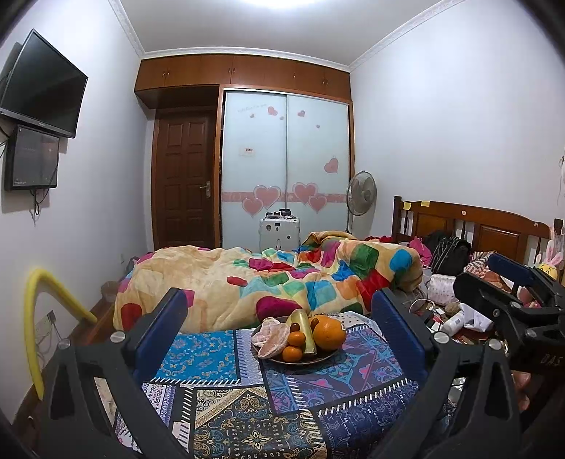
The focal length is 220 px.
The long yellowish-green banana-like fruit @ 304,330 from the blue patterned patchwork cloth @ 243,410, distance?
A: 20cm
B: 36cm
A: 20cm
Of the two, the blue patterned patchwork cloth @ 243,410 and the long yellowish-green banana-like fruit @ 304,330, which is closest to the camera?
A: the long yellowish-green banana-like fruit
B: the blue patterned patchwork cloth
B: the blue patterned patchwork cloth
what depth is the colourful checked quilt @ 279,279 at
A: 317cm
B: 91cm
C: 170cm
B: 91cm
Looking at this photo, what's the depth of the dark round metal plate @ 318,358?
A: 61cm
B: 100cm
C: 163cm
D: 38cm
D: 38cm
